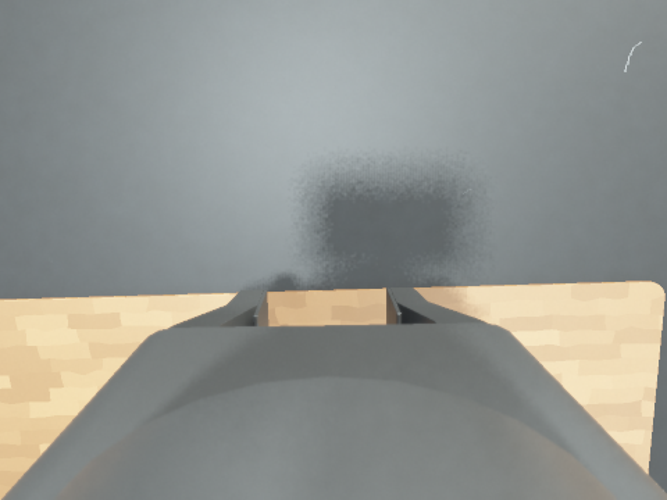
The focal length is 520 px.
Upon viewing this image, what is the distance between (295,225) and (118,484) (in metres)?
0.251

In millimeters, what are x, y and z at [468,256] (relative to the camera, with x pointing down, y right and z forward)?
(3, 76, 293)

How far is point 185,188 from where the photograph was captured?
11.16 inches

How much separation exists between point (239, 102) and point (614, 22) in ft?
0.652

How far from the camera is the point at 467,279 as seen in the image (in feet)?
0.970

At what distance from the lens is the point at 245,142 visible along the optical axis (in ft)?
0.916

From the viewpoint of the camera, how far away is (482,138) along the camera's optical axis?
281 mm

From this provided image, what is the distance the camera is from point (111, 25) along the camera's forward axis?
26.7 cm

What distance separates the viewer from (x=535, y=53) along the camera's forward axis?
0.273 metres

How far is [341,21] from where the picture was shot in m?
0.269

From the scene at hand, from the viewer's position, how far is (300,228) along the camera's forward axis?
289 millimetres

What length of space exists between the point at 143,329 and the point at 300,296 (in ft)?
0.305

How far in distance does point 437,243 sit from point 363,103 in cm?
8.7

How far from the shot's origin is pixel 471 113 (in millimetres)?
278

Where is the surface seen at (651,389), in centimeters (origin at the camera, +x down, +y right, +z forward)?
(8.1, 18.5, 30.7)

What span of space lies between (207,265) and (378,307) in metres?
0.100

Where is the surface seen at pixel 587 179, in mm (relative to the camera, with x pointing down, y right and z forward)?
(-38, 138, 286)
